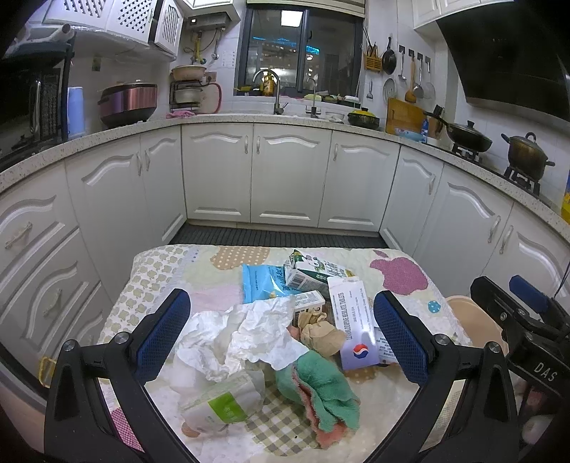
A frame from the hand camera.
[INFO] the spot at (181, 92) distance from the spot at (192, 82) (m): 0.12
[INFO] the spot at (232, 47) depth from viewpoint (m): 1.27
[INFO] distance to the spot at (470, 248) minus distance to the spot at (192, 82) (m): -0.68
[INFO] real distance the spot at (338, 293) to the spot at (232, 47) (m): 1.93
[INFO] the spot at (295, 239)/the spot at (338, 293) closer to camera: spot at (338, 293)
